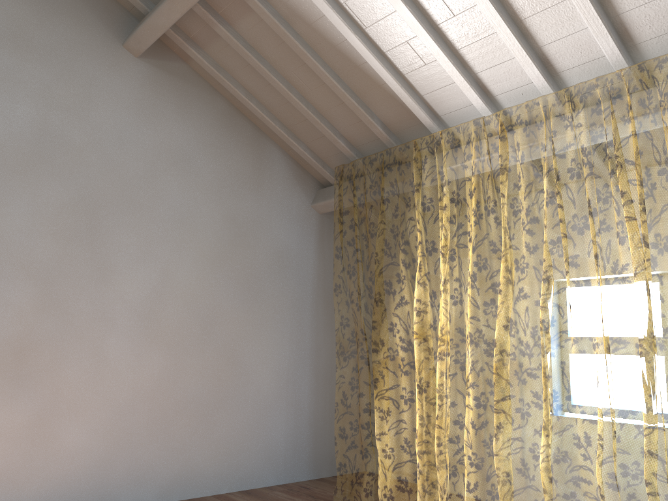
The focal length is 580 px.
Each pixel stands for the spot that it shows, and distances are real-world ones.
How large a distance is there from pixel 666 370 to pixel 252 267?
8.40 m

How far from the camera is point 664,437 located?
887cm

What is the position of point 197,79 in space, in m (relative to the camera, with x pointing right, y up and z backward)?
(-1.09, 1.36, -4.62)

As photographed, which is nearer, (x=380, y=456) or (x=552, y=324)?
(x=552, y=324)

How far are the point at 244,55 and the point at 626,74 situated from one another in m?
8.64

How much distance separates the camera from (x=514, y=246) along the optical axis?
491 inches

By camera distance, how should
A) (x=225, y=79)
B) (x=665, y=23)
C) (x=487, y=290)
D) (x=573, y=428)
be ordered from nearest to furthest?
(x=665, y=23)
(x=225, y=79)
(x=573, y=428)
(x=487, y=290)

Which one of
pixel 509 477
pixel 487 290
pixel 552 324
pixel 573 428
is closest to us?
pixel 573 428

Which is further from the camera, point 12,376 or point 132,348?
point 132,348

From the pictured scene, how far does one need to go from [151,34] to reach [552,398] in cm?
1017

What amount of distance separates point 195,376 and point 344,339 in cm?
1123

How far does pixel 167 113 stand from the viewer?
4.41 meters

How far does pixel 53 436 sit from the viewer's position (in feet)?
12.0

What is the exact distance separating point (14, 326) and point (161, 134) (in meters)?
1.69

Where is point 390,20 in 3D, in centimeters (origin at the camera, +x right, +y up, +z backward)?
(34, 139, -349)

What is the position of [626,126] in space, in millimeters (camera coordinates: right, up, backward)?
(5232, 2222, -10346)

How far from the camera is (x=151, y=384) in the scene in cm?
409

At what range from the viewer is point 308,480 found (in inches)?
191

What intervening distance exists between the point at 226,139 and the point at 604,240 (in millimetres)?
8843

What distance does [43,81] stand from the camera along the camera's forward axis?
385cm

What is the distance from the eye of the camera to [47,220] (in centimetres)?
377

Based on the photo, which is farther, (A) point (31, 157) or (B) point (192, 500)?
(B) point (192, 500)

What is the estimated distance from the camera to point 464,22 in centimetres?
331
